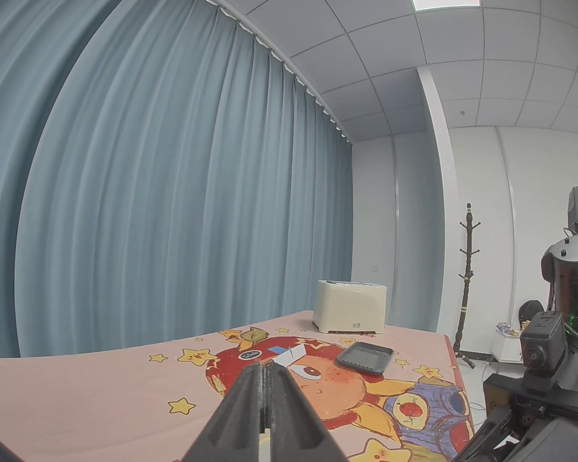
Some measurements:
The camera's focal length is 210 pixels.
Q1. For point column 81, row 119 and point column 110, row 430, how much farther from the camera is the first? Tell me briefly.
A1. Approximately 44.7 cm.

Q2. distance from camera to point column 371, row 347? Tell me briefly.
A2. It's 49.2 cm away.

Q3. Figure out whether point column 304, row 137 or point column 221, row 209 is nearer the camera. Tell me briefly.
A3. Looks like point column 221, row 209.

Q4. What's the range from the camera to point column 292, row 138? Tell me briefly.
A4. Approximately 182.5 cm.

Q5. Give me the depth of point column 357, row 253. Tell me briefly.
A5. It's roughly 299.7 cm from the lens.

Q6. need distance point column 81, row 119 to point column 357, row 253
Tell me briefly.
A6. It comes to 311.6 cm.

